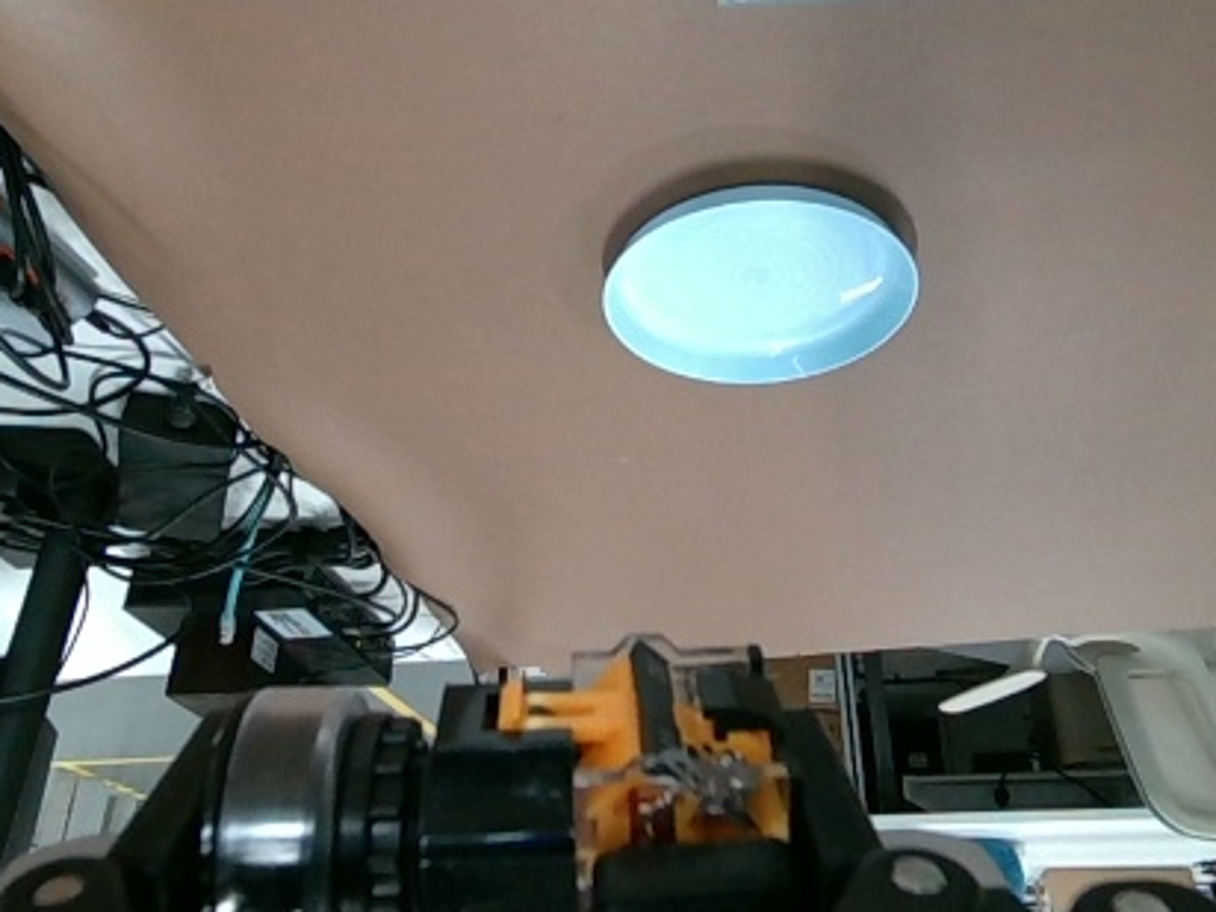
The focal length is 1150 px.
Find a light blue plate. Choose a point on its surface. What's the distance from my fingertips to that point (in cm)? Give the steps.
Where the fingertips would meet: pixel (512, 747), depth ≈ 16.4 cm
Light blue plate: pixel (754, 284), depth ≈ 69.8 cm
Ahead = object depth - fingertip depth = 69.8 - 16.4 = 53.4 cm
Right of the fingertips ≈ 11.2 cm
Down from the fingertips ≈ -8.9 cm
Distance = √(ahead² + right² + down²) = √(53.4² + 11.2² + (-8.9)²) = 55.3 cm
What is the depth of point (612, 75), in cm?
56.4
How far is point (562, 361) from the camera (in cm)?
78.1
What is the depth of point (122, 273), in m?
0.704
